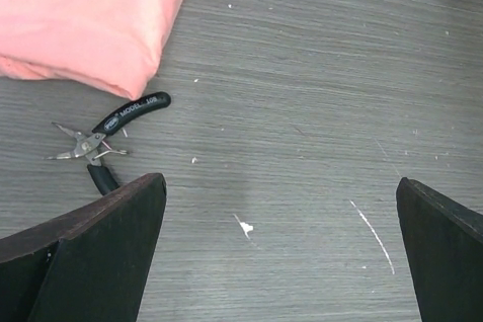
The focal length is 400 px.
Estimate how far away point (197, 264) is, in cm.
31.0
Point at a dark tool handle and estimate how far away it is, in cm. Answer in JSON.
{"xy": [154, 101], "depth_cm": 30.1}
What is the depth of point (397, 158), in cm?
37.2
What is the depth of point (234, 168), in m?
0.327
